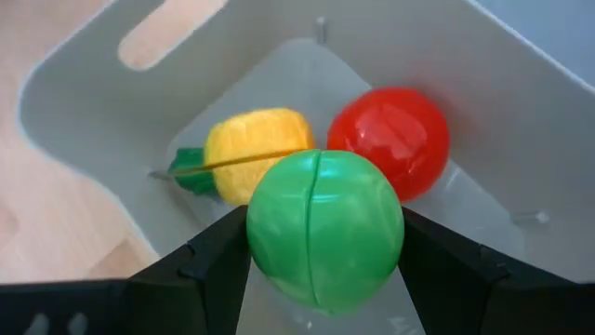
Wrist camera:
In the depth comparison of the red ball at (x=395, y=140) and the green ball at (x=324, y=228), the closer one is the green ball.
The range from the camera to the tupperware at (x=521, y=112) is 11.0 centimetres.
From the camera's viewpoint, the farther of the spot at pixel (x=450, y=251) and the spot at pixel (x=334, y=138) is the spot at pixel (x=334, y=138).
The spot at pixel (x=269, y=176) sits 8.6 centimetres from the camera.
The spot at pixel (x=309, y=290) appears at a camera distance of 7.5 centimetres.
